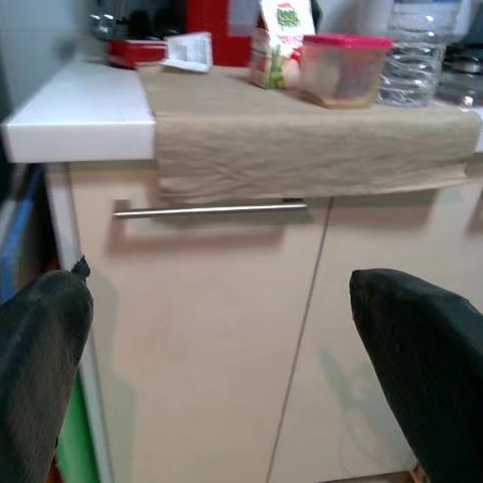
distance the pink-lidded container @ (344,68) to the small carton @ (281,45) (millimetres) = 127
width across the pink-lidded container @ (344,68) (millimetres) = 86
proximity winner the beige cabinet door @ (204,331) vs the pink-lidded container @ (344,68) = pink-lidded container
